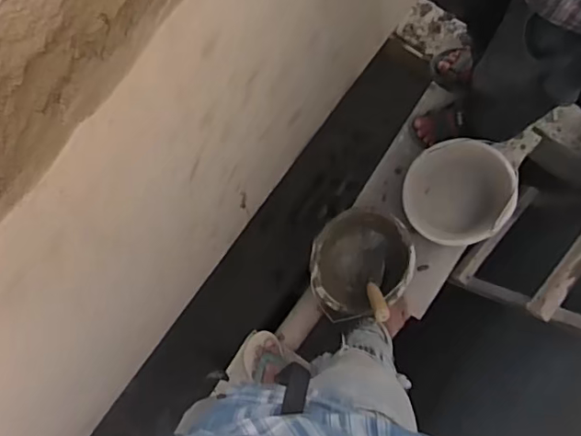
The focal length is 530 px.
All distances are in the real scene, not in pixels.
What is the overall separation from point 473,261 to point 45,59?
1.679 meters

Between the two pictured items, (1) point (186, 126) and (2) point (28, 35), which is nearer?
(2) point (28, 35)

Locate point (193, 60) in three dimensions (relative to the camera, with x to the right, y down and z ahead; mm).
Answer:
(-122, -198, 668)

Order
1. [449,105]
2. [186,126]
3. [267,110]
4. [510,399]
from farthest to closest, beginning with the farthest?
[510,399] > [449,105] > [267,110] > [186,126]

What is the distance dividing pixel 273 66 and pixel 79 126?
0.451 meters

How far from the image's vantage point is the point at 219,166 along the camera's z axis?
41.10 inches

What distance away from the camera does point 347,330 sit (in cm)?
136.7

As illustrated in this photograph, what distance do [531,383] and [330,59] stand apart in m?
1.135

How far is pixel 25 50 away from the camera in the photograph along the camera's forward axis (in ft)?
1.366

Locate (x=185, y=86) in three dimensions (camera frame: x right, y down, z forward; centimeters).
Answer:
(-13.7, -17.1, 69.3)

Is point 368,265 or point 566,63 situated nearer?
point 566,63

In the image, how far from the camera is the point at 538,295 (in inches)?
59.79

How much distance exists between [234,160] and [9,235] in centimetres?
59.3

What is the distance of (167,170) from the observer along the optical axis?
826 mm

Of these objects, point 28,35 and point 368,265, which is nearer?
point 28,35

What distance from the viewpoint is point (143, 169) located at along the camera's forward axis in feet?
2.475

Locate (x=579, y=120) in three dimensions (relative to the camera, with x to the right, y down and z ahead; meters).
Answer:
(0.825, -0.279, 1.547)

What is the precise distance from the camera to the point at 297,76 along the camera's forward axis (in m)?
1.060

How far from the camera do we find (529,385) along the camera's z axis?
62.91 inches

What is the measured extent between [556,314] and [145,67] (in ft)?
4.174

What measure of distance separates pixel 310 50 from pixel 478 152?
1.543ft

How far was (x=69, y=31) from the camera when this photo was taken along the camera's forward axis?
1.476 ft

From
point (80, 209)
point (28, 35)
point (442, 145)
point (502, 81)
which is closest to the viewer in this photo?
point (28, 35)
